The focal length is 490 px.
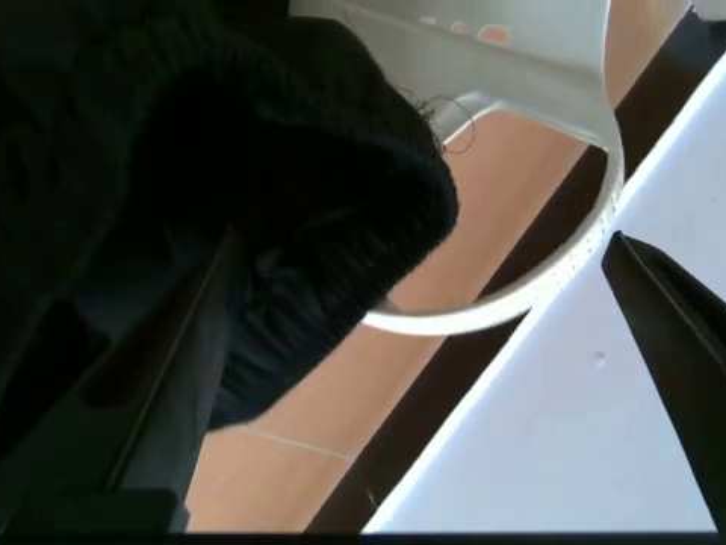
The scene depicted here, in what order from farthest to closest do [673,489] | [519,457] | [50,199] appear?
[519,457]
[673,489]
[50,199]

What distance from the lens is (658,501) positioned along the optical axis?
17.81 inches

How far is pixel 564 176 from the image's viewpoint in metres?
0.674

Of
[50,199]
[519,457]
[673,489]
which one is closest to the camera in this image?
[50,199]

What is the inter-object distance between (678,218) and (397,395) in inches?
17.54

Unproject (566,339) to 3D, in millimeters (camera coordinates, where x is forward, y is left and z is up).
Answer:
(600, -258, -86)

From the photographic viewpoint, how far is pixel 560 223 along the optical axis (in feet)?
2.201

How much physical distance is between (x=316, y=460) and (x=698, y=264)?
56.8 cm

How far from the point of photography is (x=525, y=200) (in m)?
0.666

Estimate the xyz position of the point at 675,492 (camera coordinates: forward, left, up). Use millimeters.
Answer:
(445, -301, -212)

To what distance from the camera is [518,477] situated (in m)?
0.571

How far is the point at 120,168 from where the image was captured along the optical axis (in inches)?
5.67

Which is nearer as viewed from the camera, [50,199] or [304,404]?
[50,199]

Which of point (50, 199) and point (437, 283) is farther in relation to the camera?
point (437, 283)

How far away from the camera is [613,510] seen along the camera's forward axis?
478 millimetres

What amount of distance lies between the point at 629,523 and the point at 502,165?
42.9 centimetres

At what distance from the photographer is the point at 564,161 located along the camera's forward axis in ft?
2.171

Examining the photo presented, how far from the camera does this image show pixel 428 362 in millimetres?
729

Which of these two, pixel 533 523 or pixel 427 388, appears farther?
pixel 427 388

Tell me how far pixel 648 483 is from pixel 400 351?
1.121 feet

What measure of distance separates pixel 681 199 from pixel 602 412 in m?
0.275

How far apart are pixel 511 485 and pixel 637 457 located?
151 mm

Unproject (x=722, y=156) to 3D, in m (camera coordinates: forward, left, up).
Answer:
(0.548, -0.428, 0.138)
